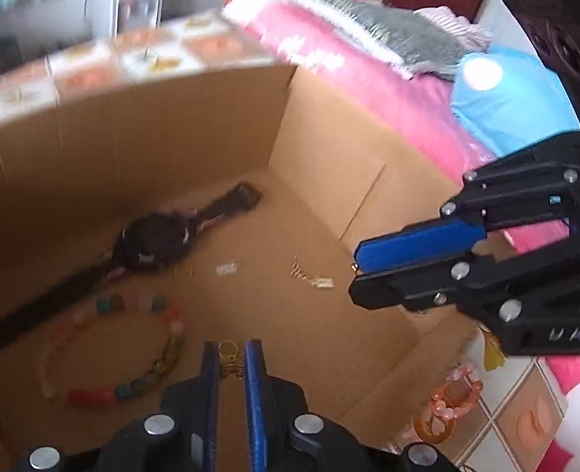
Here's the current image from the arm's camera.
Let me check the distance from the black watch at pixel x=154, y=244 to the surface at x=162, y=335.

approx. 0.064m

Which has more distance from the camera: the open cardboard box at pixel x=137, y=103 or the surface at x=250, y=159?

the surface at x=250, y=159

distance from camera to the orange-patterned cloth at pixel x=517, y=419?

approx. 0.252m

